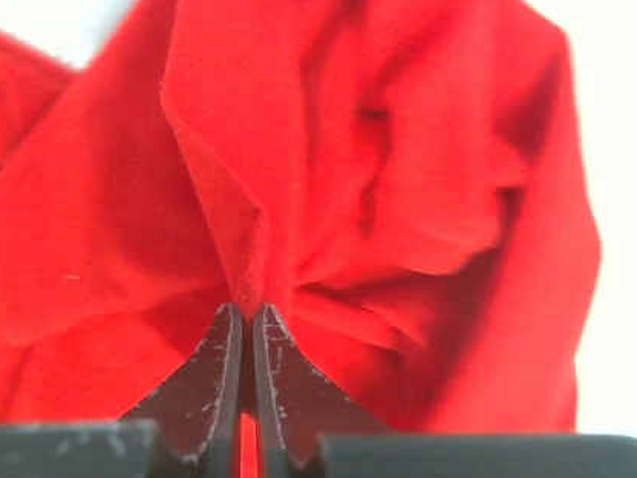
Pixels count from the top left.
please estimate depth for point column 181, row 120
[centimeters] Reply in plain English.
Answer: Relative to the camera, point column 181, row 120 sits at a depth of 17.0 centimetres.
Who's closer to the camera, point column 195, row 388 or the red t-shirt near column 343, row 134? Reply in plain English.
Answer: Between point column 195, row 388 and the red t-shirt near column 343, row 134, the one that comes first in depth is point column 195, row 388.
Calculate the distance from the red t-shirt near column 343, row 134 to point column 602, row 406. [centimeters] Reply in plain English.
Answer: The straight-line distance between the red t-shirt near column 343, row 134 and point column 602, row 406 is 21.6 centimetres.
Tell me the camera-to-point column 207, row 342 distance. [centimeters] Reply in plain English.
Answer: The depth of point column 207, row 342 is 11.5 centimetres.
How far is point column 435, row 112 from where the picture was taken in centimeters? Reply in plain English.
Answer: The distance between the lens and point column 435, row 112 is 20.8 centimetres.
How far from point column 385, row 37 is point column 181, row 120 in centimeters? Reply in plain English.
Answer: The straight-line distance between point column 181, row 120 and point column 385, row 37 is 8.4 centimetres.
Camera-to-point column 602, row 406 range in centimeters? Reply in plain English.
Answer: The distance between the lens and point column 602, row 406 is 32.4 centimetres.
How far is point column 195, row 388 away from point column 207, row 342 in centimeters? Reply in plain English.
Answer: distance from point column 195, row 388 to point column 207, row 342 is roughly 2.4 centimetres
